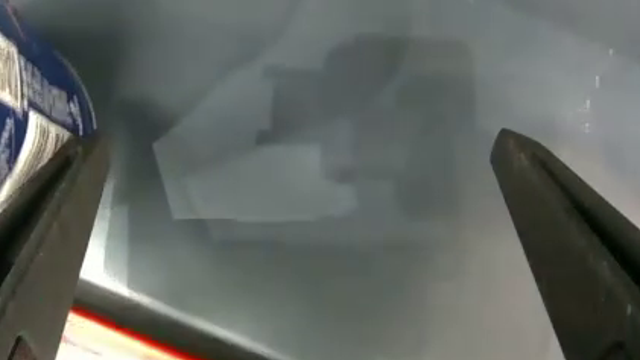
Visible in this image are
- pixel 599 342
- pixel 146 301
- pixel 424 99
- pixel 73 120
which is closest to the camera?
pixel 599 342

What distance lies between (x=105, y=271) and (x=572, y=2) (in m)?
0.18

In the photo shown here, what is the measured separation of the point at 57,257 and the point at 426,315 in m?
0.11

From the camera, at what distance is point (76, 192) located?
10.1 cm

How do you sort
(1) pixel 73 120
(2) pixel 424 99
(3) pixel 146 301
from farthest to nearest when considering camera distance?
1. (2) pixel 424 99
2. (3) pixel 146 301
3. (1) pixel 73 120

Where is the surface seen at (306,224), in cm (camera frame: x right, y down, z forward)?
(-0.4, 1.4, 15.6)

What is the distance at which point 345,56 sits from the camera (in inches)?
6.61

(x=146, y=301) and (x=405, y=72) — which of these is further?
(x=405, y=72)

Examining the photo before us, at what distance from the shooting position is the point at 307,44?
166mm

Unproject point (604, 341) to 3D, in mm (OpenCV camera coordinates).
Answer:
(47, 27, 90)

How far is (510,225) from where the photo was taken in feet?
0.56

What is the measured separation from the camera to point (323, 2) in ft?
0.56

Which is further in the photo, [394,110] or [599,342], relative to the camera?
[394,110]

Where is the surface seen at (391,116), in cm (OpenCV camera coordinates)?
(2.3, -2.1, 16.8)

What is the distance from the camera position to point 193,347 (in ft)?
0.47

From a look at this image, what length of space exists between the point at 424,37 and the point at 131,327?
0.13 meters

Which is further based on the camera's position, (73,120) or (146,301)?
(146,301)

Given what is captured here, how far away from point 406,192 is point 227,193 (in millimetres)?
57

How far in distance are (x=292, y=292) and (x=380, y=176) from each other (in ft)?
0.15

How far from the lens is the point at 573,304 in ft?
0.33

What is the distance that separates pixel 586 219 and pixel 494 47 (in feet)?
0.31

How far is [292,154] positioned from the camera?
0.16 metres

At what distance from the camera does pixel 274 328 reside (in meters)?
0.15
